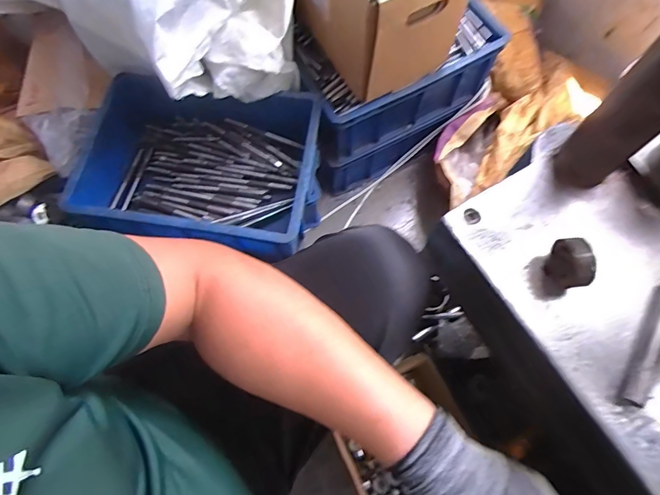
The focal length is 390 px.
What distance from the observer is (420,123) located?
0.864m

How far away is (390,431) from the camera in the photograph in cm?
30.3

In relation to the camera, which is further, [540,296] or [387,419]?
[540,296]

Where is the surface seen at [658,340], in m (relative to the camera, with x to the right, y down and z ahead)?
(0.328, 0.092, 0.393)

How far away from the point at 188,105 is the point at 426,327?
64.3cm

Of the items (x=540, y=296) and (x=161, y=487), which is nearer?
(x=161, y=487)

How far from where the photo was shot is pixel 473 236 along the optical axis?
1.491 feet

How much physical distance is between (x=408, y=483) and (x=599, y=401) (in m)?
0.233

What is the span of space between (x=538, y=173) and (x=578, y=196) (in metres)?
0.052

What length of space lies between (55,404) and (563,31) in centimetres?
126.9

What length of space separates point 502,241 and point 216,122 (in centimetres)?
57.8

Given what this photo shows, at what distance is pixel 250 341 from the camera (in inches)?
12.85

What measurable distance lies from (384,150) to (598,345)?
23.57 inches

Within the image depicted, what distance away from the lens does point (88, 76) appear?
0.730 metres

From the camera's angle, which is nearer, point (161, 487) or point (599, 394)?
point (161, 487)

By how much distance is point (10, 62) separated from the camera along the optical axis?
2.910 ft

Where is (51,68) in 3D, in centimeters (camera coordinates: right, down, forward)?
(-53.1, -34.2, 75.0)

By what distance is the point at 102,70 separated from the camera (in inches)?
28.83

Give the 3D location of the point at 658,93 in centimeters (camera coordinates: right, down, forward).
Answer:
(28.8, -13.5, 34.5)

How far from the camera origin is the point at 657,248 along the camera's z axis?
44.5 cm

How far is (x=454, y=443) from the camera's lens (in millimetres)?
297

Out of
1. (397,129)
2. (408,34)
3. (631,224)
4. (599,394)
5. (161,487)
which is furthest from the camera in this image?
(397,129)

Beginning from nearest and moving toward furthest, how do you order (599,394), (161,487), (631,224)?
(161,487) → (599,394) → (631,224)
